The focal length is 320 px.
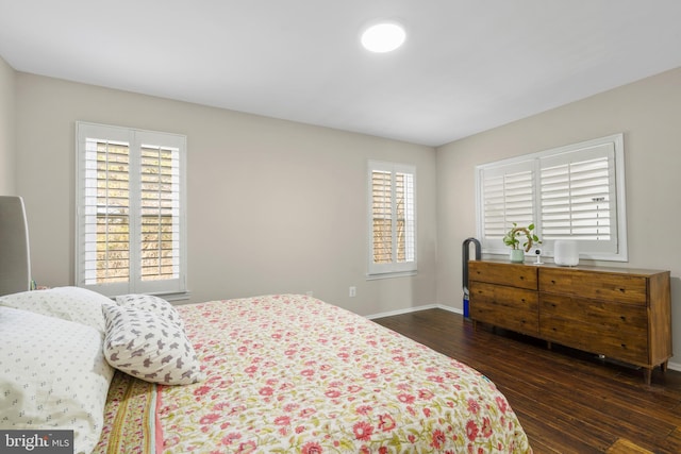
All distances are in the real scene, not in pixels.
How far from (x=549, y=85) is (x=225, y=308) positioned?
3474 millimetres

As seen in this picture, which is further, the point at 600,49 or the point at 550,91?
the point at 550,91

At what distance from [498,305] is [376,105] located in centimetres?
263

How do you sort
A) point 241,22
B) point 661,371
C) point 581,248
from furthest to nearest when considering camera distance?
point 581,248, point 661,371, point 241,22

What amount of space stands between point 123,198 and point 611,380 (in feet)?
14.6

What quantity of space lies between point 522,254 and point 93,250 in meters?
4.38

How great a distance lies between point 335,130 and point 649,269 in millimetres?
3545

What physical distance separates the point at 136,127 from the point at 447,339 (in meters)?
3.89

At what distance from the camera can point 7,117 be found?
8.17 feet

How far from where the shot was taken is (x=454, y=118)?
3803 millimetres

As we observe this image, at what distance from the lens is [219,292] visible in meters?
3.38

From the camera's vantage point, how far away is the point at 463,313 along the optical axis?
4469 mm

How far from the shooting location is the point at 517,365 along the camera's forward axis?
9.39 feet

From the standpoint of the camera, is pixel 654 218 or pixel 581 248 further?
pixel 581 248

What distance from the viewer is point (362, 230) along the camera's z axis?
4.34 metres

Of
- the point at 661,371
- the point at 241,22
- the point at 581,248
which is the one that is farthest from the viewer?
the point at 581,248

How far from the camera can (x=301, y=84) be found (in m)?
2.92

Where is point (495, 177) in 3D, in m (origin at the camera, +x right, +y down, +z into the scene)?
(2.05, -0.66, 4.20)

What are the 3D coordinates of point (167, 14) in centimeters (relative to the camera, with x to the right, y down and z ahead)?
(-107, -132, 196)

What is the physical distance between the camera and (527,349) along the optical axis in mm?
3250

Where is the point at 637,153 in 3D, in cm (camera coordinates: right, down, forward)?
(274, -68, 292)

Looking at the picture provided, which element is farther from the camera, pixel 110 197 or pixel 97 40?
pixel 110 197

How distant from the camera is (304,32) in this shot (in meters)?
2.16
